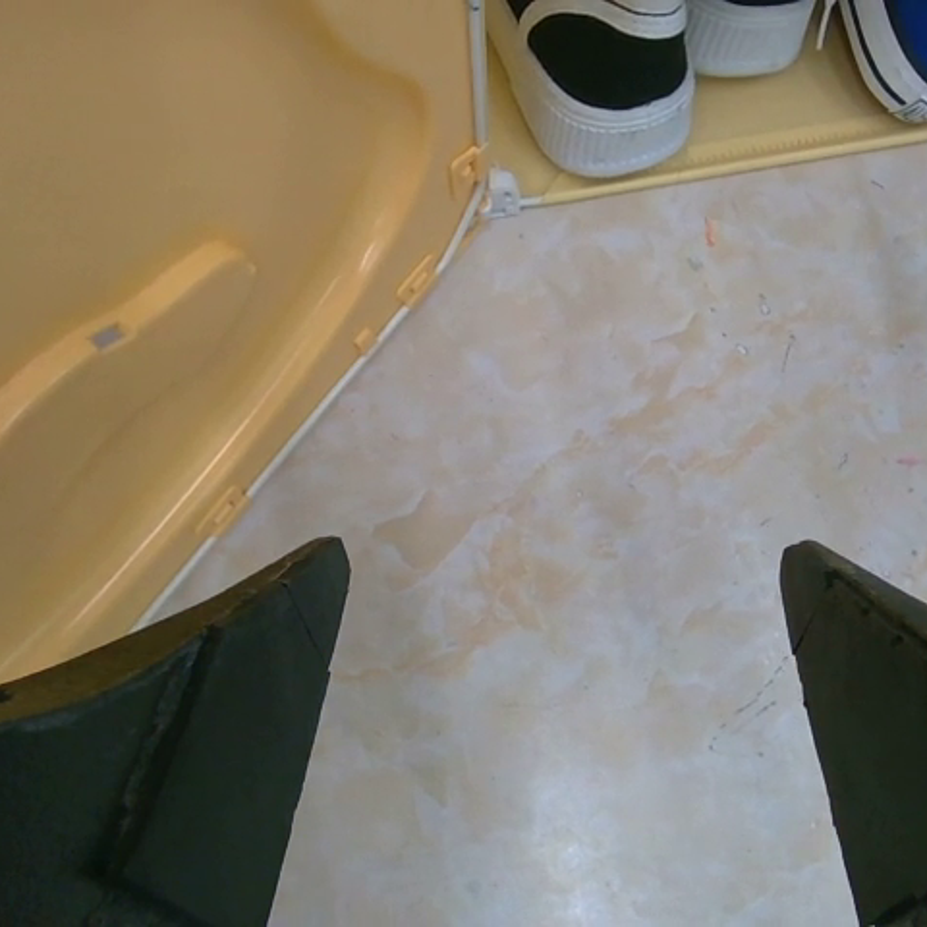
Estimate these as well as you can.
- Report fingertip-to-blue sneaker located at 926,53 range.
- 0.32 meters
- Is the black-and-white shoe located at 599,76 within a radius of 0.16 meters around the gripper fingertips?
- Nope
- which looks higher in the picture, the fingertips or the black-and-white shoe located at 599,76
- The black-and-white shoe located at 599,76
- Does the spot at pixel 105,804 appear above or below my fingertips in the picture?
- Below
